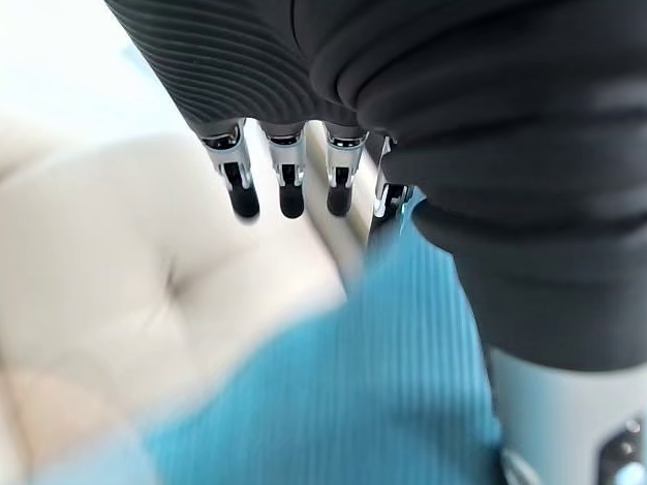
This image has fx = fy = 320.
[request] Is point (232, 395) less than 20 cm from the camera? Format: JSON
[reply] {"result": true}
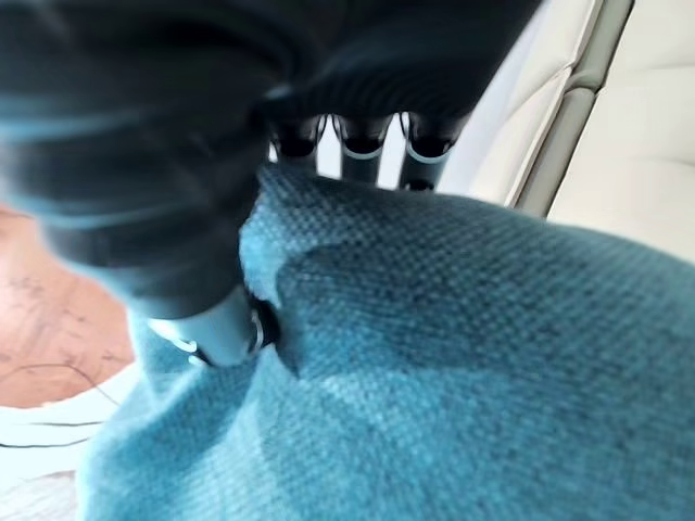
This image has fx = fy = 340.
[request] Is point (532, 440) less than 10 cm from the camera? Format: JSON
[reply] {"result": true}
